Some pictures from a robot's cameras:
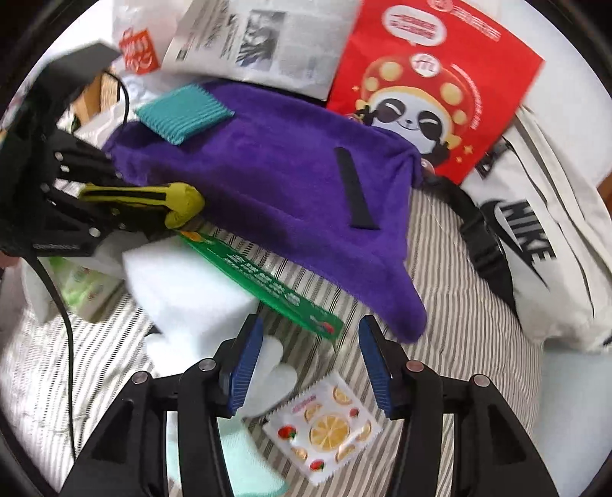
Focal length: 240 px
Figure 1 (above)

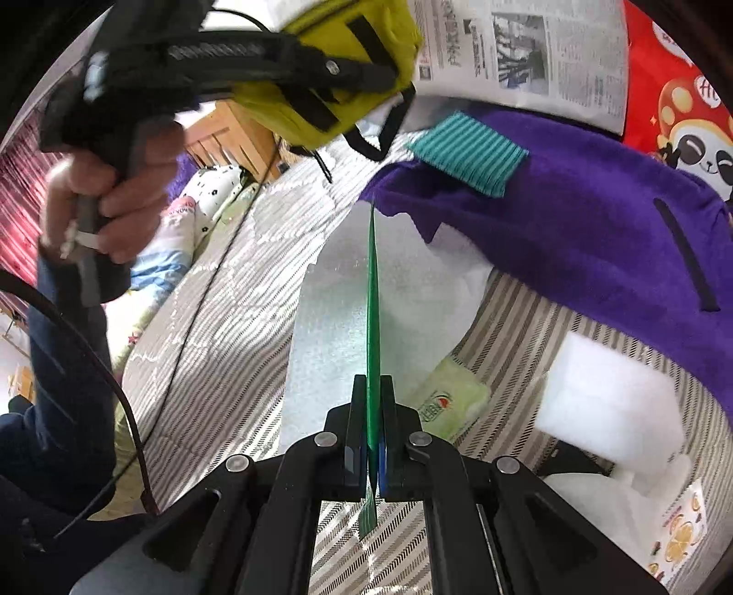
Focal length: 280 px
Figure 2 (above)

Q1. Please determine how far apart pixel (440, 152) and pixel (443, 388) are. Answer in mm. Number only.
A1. 192

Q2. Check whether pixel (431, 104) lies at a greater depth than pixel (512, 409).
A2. yes

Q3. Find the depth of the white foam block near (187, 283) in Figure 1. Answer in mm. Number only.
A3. 117

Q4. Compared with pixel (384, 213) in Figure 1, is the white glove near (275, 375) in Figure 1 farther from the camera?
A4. no

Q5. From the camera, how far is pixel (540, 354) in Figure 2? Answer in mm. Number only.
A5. 148

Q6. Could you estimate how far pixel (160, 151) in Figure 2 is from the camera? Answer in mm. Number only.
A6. 87

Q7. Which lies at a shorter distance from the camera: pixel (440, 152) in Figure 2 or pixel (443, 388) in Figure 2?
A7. pixel (443, 388) in Figure 2

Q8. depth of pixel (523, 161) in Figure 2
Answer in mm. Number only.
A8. 231

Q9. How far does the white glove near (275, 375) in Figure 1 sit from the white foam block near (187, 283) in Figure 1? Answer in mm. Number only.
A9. 73

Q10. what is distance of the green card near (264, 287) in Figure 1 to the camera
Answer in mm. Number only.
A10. 132

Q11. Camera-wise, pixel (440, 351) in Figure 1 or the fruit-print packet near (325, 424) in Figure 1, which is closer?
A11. fruit-print packet near (325, 424) in Figure 1

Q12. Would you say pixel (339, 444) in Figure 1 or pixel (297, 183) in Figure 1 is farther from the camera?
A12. pixel (297, 183) in Figure 1

